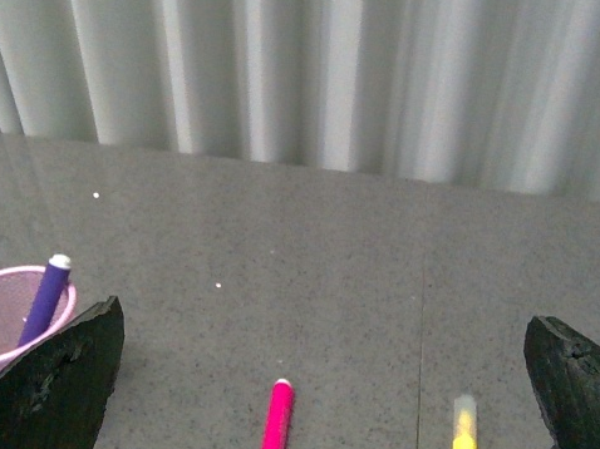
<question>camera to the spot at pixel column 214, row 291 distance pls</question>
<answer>~0.477 metres.</answer>
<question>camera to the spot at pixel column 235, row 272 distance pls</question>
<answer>~0.502 metres.</answer>
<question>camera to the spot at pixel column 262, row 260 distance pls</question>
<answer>~0.521 metres.</answer>
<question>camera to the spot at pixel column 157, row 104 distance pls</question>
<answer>~0.757 metres.</answer>
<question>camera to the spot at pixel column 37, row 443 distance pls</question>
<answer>~0.071 metres.</answer>
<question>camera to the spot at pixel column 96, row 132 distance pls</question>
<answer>~0.811 metres.</answer>
